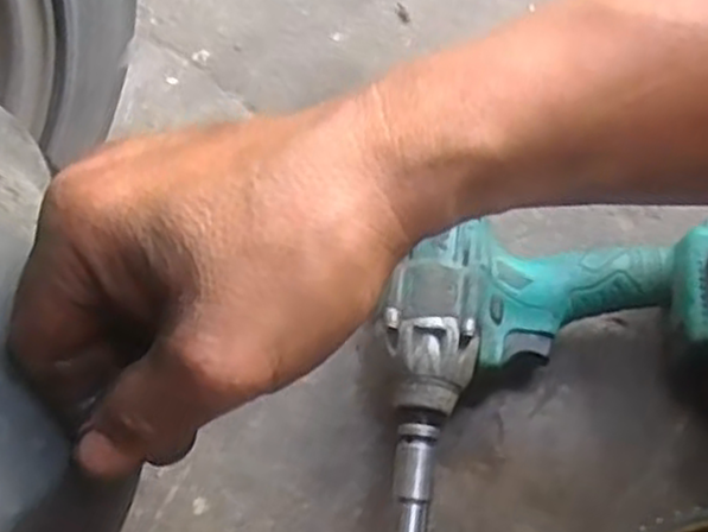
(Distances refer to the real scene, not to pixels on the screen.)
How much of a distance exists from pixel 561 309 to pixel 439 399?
8.4 centimetres

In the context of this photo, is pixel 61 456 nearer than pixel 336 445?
Yes

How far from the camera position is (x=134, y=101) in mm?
583

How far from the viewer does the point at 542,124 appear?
8.87 inches

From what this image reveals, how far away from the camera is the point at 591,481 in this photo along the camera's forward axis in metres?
0.498

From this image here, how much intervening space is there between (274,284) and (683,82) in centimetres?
11.3

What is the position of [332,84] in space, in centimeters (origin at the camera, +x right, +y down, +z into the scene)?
(-1.3, -11.9, 60.5)

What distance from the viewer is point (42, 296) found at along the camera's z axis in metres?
0.235

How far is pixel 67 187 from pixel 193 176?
3.1 cm

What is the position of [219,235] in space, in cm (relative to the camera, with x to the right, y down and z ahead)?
(-3.1, -0.7, 22.1)

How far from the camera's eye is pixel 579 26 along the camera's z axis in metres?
0.228

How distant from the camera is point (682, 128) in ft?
0.757

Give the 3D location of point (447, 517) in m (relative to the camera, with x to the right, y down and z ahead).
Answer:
(0.051, 0.135, 0.496)

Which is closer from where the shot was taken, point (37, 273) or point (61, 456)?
point (37, 273)

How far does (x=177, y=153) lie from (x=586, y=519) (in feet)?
1.144

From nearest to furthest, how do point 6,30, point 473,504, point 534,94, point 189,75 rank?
point 534,94, point 6,30, point 473,504, point 189,75

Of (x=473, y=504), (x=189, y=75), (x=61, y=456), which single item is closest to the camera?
(x=61, y=456)

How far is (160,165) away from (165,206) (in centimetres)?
1.5

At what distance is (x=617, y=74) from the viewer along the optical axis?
0.223 meters

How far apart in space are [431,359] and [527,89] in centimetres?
26.2

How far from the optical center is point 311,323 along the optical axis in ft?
0.733

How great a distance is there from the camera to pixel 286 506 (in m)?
0.503
